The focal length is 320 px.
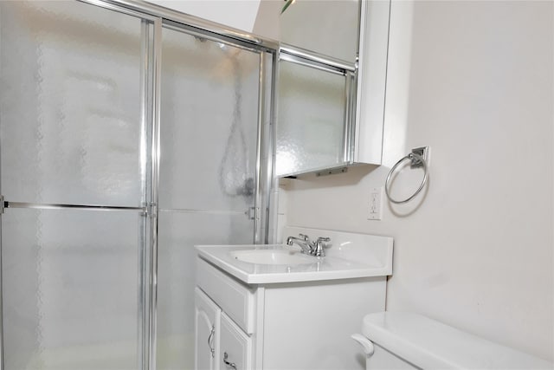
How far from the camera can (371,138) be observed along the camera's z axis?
3.71 feet

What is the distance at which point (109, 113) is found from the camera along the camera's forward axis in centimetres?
146

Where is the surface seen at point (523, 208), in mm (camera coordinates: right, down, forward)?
(567, 54, 730)

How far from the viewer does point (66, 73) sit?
4.54 feet

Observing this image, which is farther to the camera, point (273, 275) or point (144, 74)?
point (144, 74)

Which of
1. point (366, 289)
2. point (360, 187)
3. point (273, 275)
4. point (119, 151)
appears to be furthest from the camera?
point (119, 151)

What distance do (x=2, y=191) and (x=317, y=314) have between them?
133 cm

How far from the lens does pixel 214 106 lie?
1.67 meters

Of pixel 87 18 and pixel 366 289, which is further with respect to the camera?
pixel 87 18

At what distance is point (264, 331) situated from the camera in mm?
890

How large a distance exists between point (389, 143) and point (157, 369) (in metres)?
1.51

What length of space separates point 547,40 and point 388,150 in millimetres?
500

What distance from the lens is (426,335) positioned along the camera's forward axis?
2.45 feet

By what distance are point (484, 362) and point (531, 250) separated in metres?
0.28

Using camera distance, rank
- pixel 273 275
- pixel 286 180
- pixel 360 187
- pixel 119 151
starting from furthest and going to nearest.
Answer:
pixel 286 180, pixel 119 151, pixel 360 187, pixel 273 275

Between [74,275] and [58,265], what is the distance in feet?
0.25

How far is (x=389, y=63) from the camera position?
1.12 m

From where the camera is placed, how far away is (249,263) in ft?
3.45

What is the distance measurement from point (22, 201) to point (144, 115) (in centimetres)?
62

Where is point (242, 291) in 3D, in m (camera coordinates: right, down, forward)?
(-0.10, 0.31, 0.93)

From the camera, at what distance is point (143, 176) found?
1.52 m

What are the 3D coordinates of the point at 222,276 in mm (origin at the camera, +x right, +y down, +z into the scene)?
(-193, 323, 1116)

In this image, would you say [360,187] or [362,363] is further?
[360,187]
